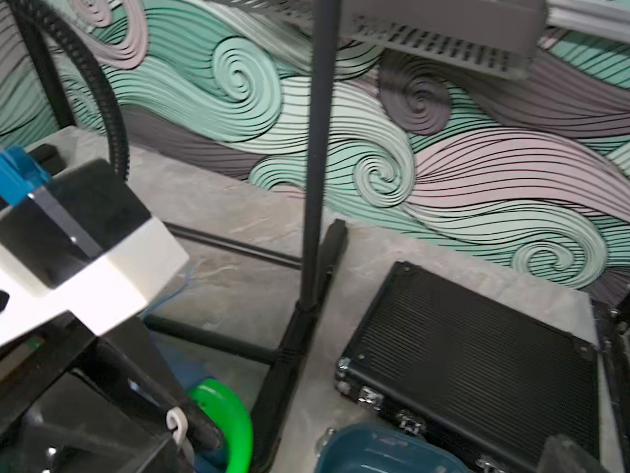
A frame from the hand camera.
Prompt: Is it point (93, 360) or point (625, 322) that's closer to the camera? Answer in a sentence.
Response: Looking at point (93, 360) and point (625, 322), the camera sits closer to point (93, 360).

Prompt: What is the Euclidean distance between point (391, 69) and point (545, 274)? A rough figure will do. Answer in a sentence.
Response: The straight-line distance between point (391, 69) and point (545, 274) is 44 cm.

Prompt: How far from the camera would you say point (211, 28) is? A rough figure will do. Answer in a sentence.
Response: From where the picture was taken, point (211, 28) is about 67 cm away.

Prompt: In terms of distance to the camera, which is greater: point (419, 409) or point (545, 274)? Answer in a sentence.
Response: As for point (419, 409) and point (545, 274), the farther away is point (545, 274).

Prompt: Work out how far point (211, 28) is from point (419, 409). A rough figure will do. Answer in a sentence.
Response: Measured point to point, point (211, 28) and point (419, 409) are 65 cm apart.

